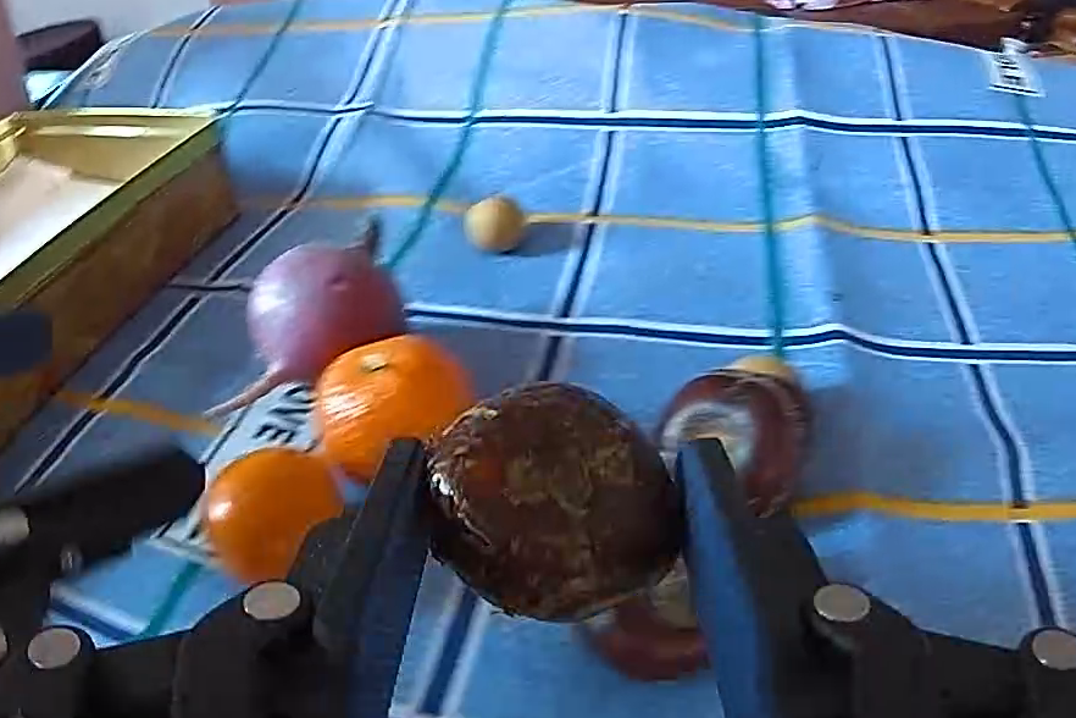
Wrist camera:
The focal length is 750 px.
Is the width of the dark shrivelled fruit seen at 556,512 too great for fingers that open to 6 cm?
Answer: No.
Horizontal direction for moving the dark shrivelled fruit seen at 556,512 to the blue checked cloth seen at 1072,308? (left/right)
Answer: Right.
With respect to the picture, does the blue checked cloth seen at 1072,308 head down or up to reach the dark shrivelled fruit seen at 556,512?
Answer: Down.
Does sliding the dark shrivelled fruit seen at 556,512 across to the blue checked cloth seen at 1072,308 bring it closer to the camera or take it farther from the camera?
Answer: Farther.
